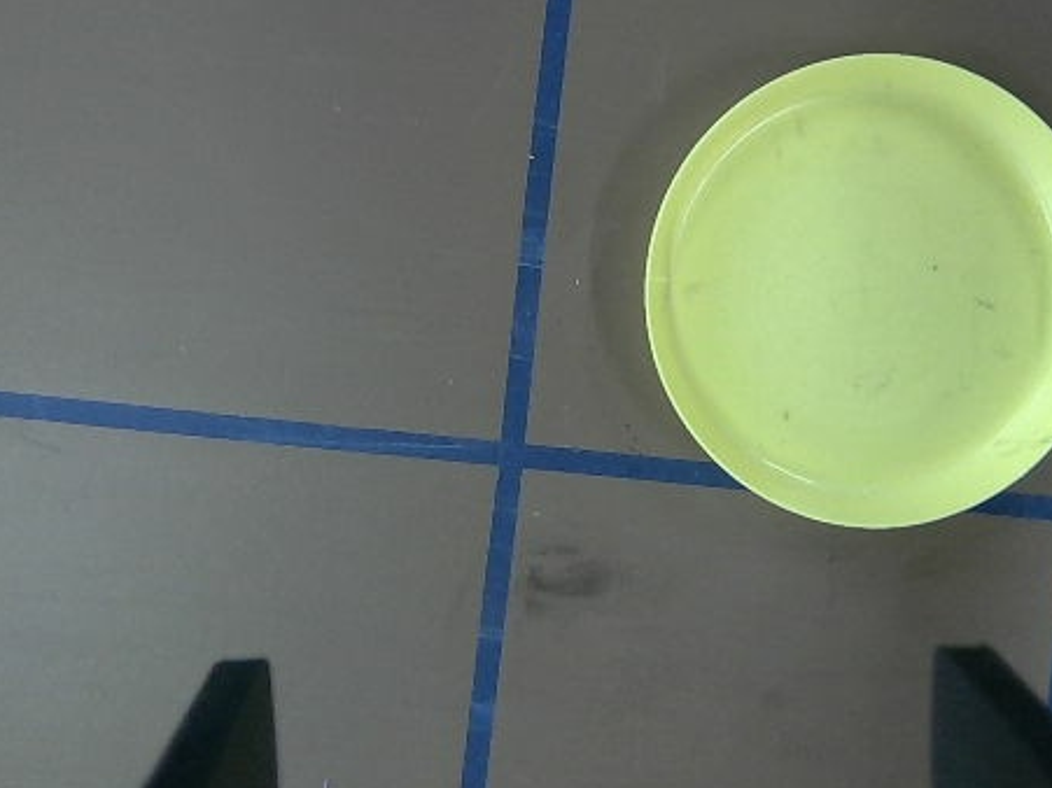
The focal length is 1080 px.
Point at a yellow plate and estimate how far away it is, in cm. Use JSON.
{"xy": [878, 280], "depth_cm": 43.3}
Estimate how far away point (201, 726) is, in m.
0.12
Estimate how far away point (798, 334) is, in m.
0.43
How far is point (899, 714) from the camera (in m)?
0.44
